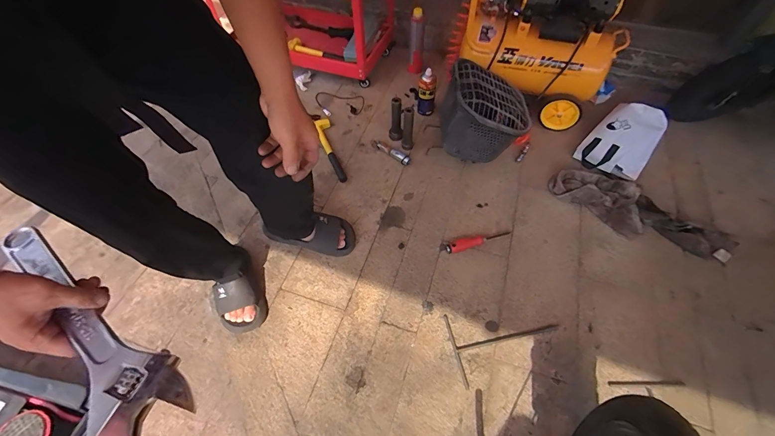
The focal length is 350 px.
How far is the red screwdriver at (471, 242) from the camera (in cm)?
104.7
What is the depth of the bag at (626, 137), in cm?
123.1
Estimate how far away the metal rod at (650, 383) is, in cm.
84.2
